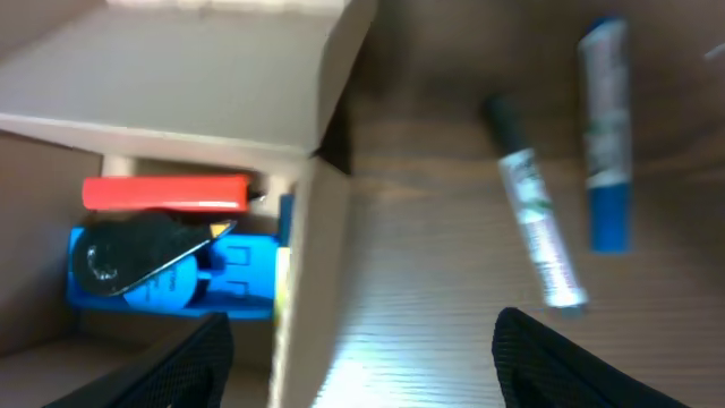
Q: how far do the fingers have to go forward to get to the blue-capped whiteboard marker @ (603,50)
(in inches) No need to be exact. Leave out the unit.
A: 6
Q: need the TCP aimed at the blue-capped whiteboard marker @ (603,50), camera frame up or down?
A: up
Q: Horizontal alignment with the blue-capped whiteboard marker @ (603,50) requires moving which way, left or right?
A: right
